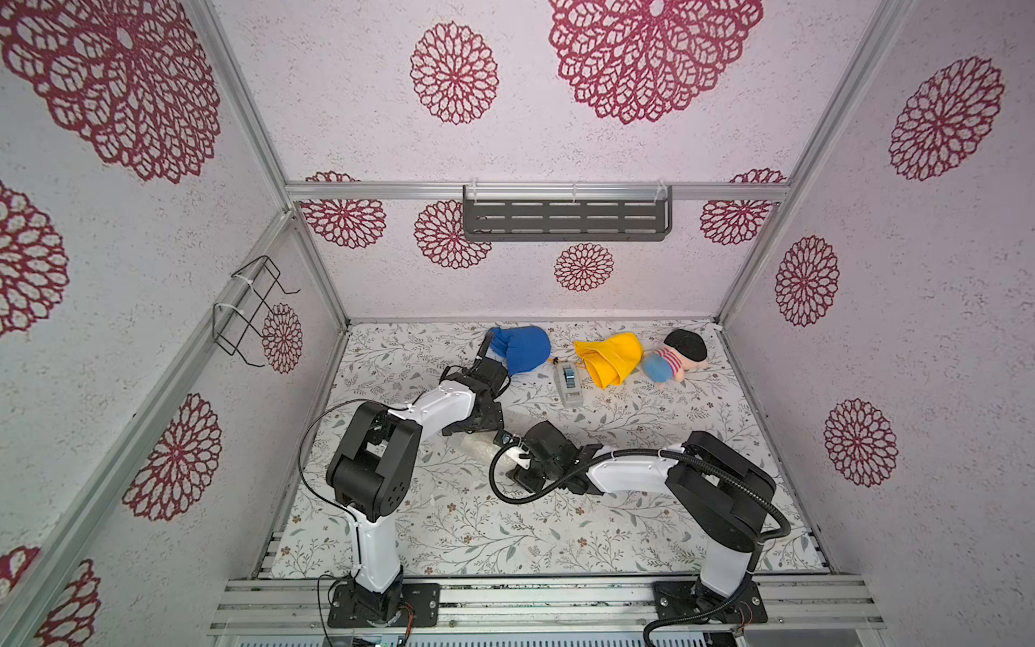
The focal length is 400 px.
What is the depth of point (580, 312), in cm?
127.4
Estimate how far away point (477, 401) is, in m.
0.716
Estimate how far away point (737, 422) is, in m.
1.012
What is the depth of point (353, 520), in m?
0.544
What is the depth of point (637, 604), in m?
0.767
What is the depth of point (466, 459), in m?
0.951
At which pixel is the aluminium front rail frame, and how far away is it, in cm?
(472, 605), 77.2 cm
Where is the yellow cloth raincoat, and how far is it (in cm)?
(609, 359), 104.5 cm
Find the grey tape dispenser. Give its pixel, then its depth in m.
(569, 373), 1.050 m
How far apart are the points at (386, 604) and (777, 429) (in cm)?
98.7
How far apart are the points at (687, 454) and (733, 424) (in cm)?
57.9
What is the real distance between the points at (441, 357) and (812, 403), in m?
0.931
